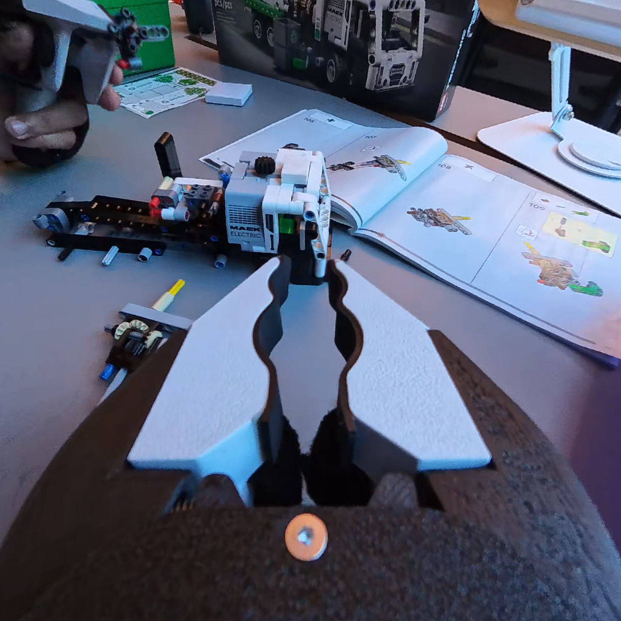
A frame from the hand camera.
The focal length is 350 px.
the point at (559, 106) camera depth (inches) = 15
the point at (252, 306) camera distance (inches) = 4
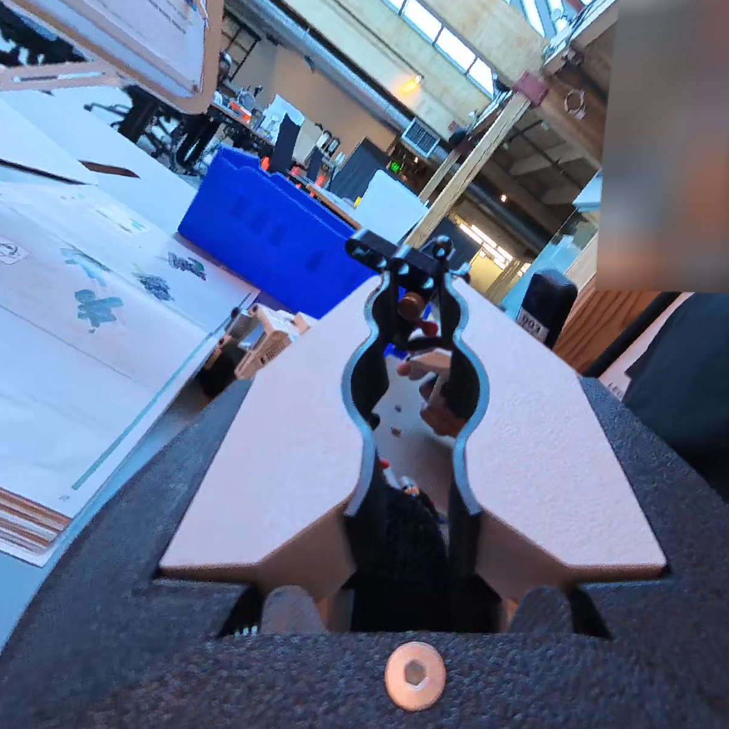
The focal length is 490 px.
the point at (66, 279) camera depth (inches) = 11
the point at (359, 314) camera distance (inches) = 5
